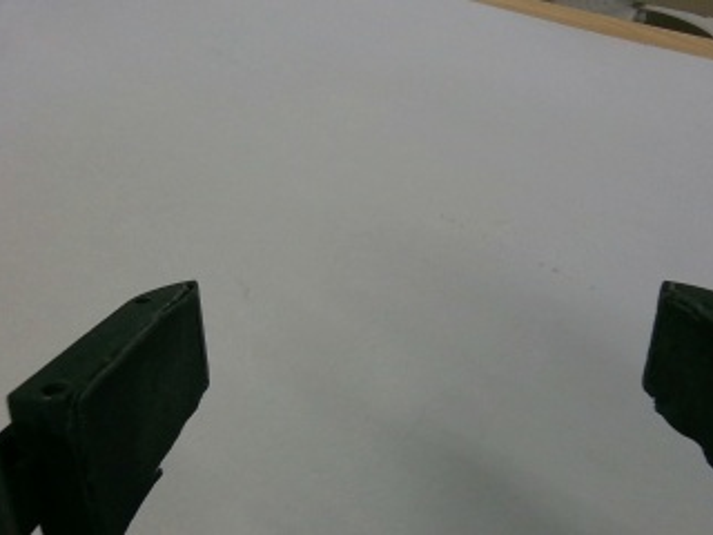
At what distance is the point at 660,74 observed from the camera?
28.7cm

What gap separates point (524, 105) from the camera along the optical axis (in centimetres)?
26.3

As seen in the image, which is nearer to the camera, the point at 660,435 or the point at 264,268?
the point at 660,435

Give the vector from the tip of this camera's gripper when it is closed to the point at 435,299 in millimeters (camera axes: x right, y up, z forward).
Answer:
(14, -5, 61)

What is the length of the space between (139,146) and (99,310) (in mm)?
103

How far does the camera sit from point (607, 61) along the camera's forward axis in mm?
300

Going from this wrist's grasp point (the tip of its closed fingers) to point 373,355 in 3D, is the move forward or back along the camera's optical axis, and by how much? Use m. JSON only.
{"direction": "forward", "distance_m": 0.047}

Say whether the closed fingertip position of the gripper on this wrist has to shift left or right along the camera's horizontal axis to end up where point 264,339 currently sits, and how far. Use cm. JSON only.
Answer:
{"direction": "left", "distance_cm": 4.5}

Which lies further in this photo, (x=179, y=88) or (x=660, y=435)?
(x=179, y=88)

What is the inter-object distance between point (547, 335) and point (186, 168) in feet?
0.57

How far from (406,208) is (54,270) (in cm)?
13.9

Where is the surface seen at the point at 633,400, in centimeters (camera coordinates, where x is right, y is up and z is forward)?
(8.5, -4.1, 14.4)

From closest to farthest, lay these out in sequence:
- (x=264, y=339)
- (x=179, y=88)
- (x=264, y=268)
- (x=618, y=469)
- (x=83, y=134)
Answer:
1. (x=618, y=469)
2. (x=264, y=339)
3. (x=264, y=268)
4. (x=83, y=134)
5. (x=179, y=88)

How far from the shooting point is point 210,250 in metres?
0.19

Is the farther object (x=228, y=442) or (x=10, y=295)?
(x=10, y=295)

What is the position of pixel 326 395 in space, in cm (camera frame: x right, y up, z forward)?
(-0.9, -3.9, 15.0)

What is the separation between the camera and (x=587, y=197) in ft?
0.69

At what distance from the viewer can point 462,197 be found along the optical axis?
0.694 ft

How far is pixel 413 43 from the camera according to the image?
319 mm

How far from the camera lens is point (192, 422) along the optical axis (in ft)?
0.47

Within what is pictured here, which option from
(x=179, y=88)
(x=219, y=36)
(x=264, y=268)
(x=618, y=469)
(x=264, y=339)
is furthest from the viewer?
(x=219, y=36)

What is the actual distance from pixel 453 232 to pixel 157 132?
0.525 feet

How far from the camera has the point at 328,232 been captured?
0.650 ft

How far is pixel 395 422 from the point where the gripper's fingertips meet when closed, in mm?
50

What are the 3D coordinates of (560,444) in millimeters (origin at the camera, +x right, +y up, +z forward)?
(59, -51, 136)

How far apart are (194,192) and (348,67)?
136 millimetres

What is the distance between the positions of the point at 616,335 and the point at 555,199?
0.07 m
